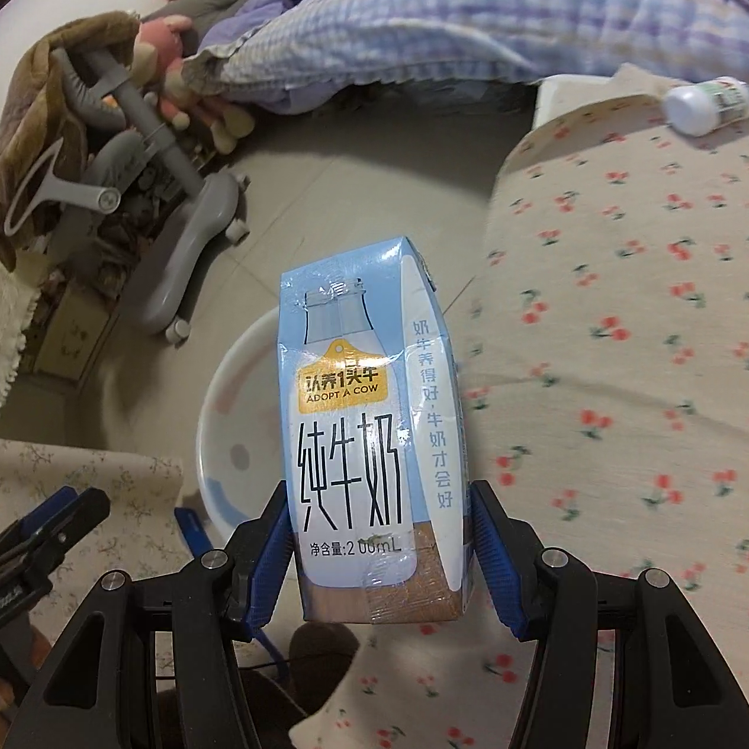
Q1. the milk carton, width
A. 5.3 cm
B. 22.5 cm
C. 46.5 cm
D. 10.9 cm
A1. A

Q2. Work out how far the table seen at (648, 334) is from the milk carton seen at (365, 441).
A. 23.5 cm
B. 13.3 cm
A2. B

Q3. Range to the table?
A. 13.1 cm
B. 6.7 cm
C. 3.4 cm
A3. A

